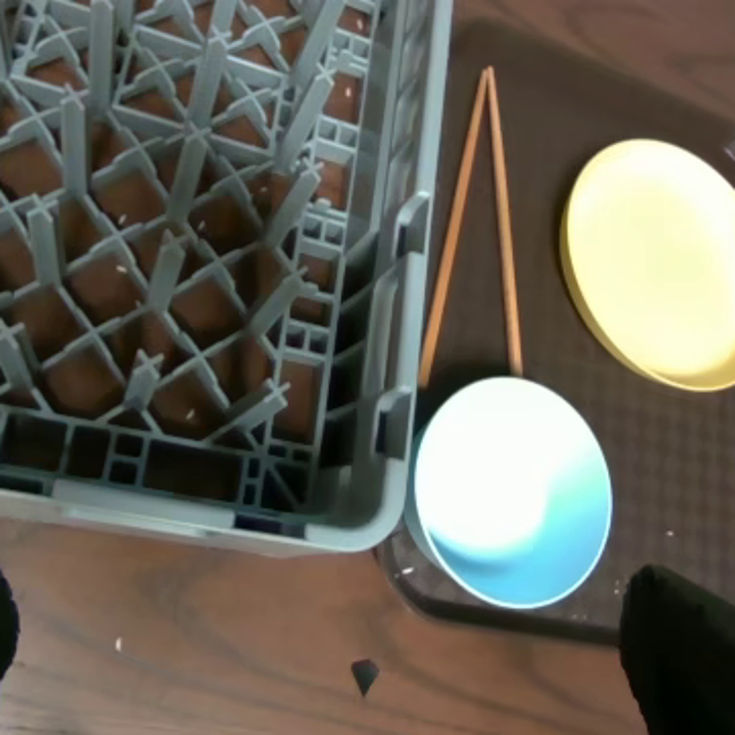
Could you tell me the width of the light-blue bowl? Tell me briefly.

About 11.3cm.

